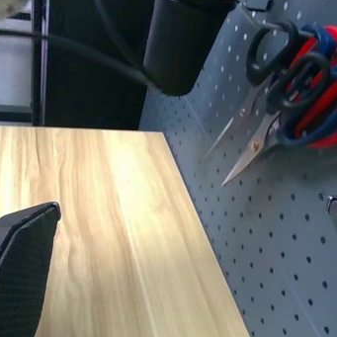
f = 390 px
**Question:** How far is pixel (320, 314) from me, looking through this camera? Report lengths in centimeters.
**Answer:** Roughly 30.1 cm.

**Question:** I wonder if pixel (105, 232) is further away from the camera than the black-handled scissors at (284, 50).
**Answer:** Yes.

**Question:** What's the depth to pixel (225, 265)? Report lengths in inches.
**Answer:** Roughly 17.2 in.

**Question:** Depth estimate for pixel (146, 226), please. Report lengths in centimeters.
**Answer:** Roughly 46.1 cm.

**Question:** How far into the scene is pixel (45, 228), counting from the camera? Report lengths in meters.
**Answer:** Roughly 0.095 m.

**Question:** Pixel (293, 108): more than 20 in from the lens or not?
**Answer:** No.

